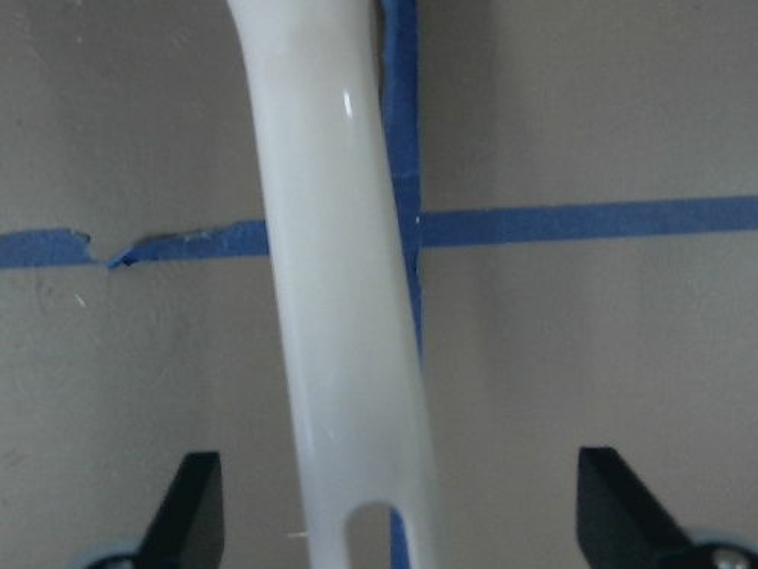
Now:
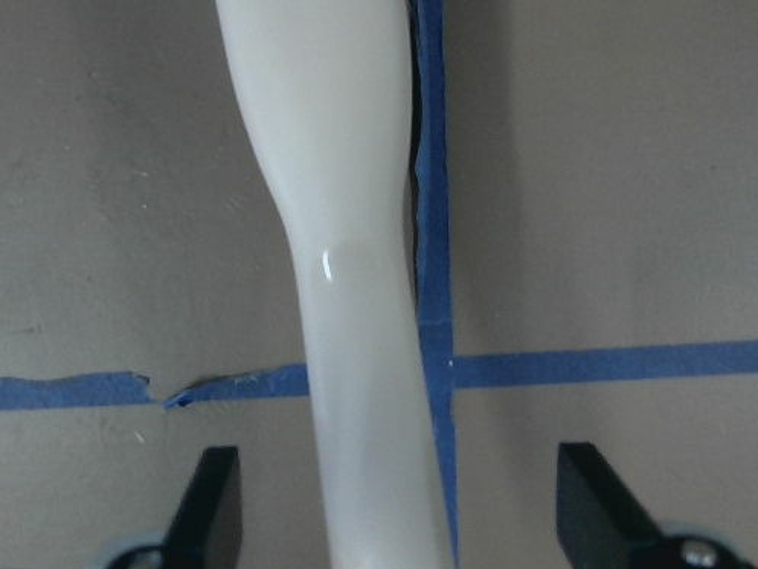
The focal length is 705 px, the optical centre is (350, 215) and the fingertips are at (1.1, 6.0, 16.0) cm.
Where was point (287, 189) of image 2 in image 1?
out of view
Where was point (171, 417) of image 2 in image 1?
[115, 278]
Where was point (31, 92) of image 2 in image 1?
out of view
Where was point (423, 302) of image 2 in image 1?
[390, 151]
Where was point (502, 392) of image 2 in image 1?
[472, 252]
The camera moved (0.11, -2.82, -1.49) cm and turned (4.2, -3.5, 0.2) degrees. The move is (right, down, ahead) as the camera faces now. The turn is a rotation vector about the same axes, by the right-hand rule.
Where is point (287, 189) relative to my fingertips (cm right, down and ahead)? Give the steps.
In image 1: out of view, so can't triangulate
Depth by eye ≈ 14.4 cm
Right of the camera = (x - centre x) × depth / focal length = (287 - 350) × 14.4 / 705 = -1.3 cm
Down from the camera = (y - centre y) × depth / focal length = (189 - 215) × 14.4 / 705 = -0.5 cm
Offset = (right, down, depth) - fingertips = (-1.3, -0.5, 14.4) - (1.1, 6.0, 16.0) = (-2.4, -6.5, -1.6) cm
Would closing now pinch that exact spot? no
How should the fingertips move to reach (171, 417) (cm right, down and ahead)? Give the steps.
In image 1: (115, 278)
Lens distortion: small
Without the rotation = (115, 278) rotated by (-4.2, 3.5, -0.2) degrees = (160, 330)
Disparity in y = 330 - 417 = -87 px
Pixels from centre = 330 - 215 = 115 px
Depth = (focal length × move down - pixels from centre × move ahead) / disparity = (705 × (-2.82) - 115 × (-1.49)) / (-87) = (-1988.1 - (-171.35)) / (-87) = -1816.75 / (-87) = 20.9 cm
Right of the camera = (x - centre x) × depth / focal length = (171 - 350) × 20.9 / 705 = -5.3 cm
Down from the camera = (y - centre y) × depth / focal length = (417 - 215) × 20.9 / 705 = 6.0 cm
Offset = (right, down, depth) - fingertips = (-5.3, 6.0, 20.9) - (1.1, 6.0, 16.0) = (-6.4, 0.0, 4.9) cm
Would closing now pinch that exact spot? no
